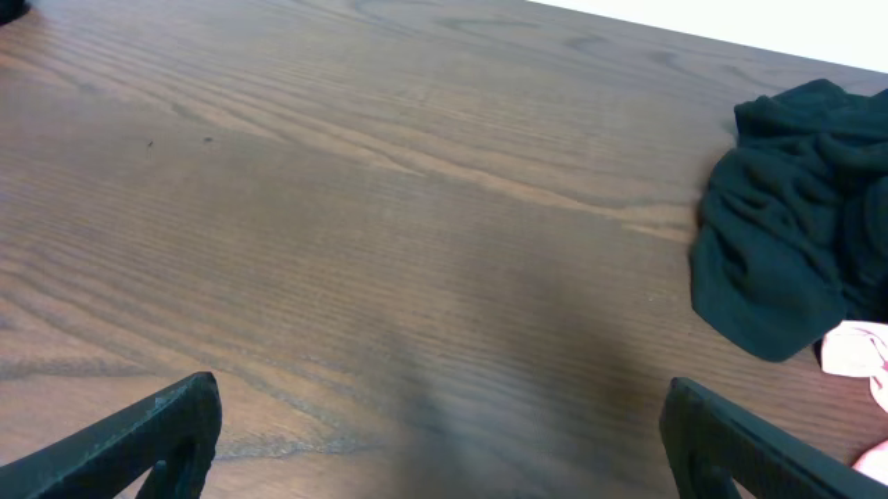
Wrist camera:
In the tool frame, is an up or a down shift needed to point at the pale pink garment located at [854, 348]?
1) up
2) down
2)
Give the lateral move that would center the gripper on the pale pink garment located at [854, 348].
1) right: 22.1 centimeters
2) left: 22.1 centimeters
1)
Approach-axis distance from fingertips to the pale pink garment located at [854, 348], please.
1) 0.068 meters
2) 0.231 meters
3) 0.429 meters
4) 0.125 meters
4)
